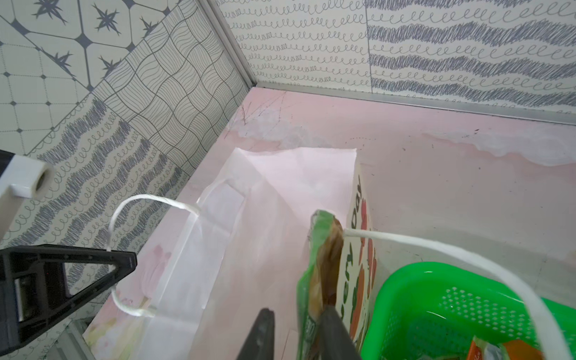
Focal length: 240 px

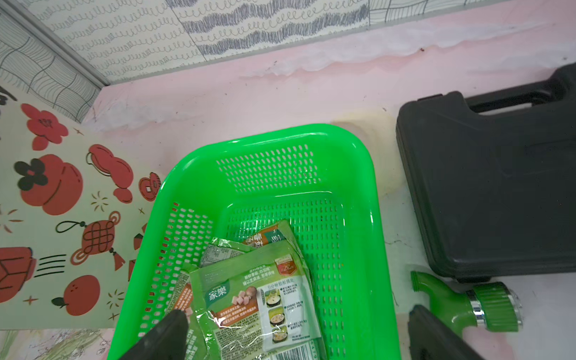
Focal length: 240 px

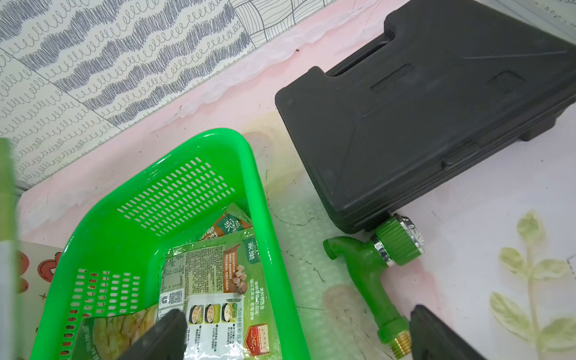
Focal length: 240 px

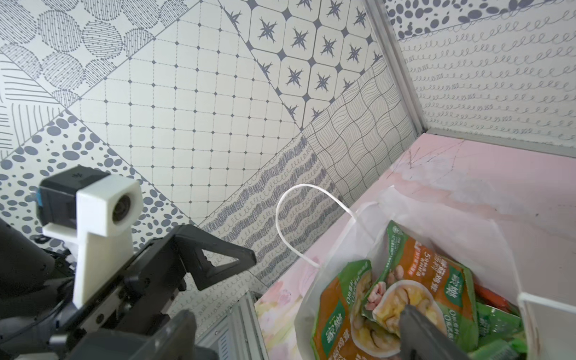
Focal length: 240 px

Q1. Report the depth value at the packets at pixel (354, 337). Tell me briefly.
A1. The packets at pixel (354, 337) sit 269 mm from the camera.

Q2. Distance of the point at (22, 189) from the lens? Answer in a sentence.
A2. The image puts the point at (22, 189) at a depth of 473 mm.

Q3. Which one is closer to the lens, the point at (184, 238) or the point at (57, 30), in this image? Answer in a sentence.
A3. Measured from the camera, the closer of the point at (184, 238) and the point at (57, 30) is the point at (184, 238).

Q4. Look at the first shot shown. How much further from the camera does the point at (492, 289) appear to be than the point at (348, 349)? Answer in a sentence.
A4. The distance from the camera to the point at (492, 289) minus the distance to the point at (348, 349) comes out to 170 mm.

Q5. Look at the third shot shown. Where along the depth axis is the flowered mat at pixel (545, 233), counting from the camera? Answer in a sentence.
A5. Judging by eye, the flowered mat at pixel (545, 233) is 186 mm from the camera.

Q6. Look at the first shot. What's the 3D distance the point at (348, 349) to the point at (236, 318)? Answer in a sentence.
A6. distance from the point at (348, 349) to the point at (236, 318) is roughly 221 mm

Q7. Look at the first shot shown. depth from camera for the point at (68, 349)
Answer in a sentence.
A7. The point at (68, 349) appears at a camera distance of 504 mm.

